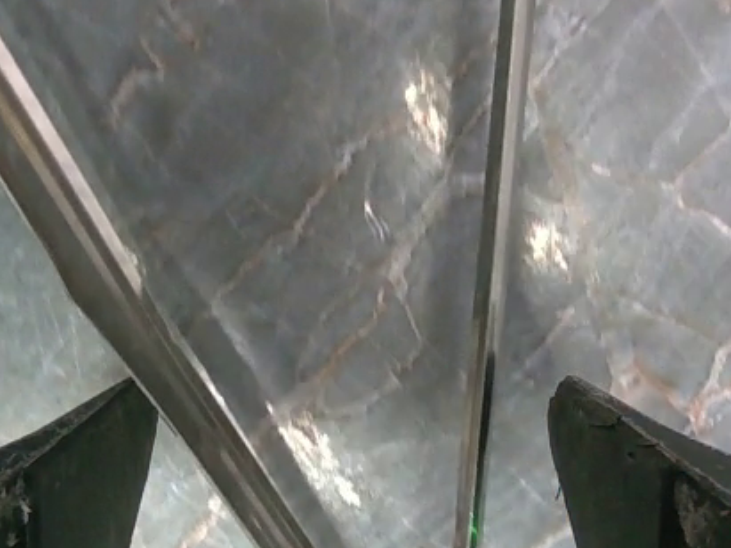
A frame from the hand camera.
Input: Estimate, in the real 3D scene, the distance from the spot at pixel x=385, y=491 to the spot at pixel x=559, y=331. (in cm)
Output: 5.5 cm
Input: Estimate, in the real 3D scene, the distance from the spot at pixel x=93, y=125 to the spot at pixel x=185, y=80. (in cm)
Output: 2.0 cm
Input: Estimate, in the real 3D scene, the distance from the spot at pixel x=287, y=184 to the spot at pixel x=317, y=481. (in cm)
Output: 6.9 cm
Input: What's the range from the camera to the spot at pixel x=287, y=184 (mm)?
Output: 141 mm
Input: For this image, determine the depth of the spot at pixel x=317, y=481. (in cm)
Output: 16.0 cm
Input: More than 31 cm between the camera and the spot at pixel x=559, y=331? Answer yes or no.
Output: No
